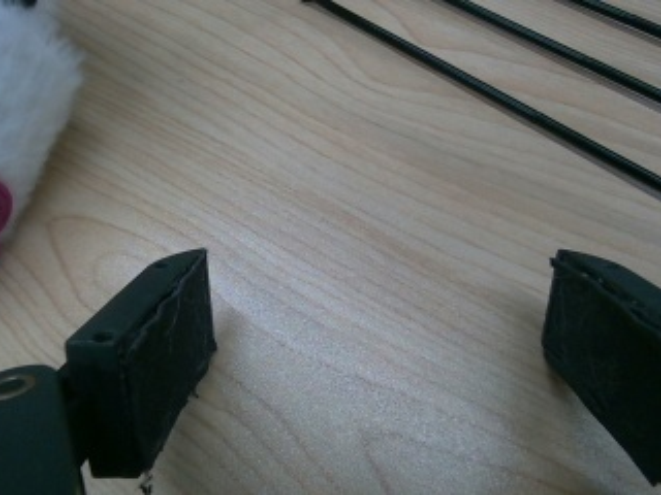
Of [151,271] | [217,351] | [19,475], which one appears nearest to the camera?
[19,475]

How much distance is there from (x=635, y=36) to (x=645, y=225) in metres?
0.08

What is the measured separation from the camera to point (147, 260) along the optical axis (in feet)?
0.38

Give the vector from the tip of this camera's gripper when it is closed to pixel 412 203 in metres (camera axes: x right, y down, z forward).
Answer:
(0.011, -0.018, 0.008)

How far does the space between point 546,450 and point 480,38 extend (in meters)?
0.13

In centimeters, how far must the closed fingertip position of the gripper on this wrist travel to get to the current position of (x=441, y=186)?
3.2

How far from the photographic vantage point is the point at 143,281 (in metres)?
0.07

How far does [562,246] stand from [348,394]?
66 mm

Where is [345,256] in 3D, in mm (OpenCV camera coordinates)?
(4, 2, 113)

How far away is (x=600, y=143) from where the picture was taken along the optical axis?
12.9cm

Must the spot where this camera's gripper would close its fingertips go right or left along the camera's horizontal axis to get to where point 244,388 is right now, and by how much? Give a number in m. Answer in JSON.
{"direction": "left", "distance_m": 0.030}

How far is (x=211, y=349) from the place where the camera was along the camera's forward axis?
10.1cm

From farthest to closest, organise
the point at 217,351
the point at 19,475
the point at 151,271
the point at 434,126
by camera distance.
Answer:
1. the point at 434,126
2. the point at 217,351
3. the point at 151,271
4. the point at 19,475

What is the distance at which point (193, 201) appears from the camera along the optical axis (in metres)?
0.12

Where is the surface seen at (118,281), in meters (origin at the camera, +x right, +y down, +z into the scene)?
(-0.052, 0.008, 0.112)

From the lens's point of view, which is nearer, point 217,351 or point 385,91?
point 217,351

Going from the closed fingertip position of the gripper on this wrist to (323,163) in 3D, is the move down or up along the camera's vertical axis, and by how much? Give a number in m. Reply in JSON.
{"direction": "up", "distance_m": 0.030}

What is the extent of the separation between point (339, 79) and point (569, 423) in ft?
0.38

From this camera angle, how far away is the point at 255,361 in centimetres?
10.1

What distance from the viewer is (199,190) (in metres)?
0.12

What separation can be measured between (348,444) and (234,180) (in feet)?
0.25

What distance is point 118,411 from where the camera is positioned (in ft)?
0.20

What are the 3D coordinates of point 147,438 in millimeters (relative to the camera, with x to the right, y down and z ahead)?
(-26, 27, 64)

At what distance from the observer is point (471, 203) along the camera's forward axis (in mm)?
120

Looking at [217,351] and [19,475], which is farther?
[217,351]

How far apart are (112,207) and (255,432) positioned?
0.237ft

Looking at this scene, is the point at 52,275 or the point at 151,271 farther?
the point at 52,275
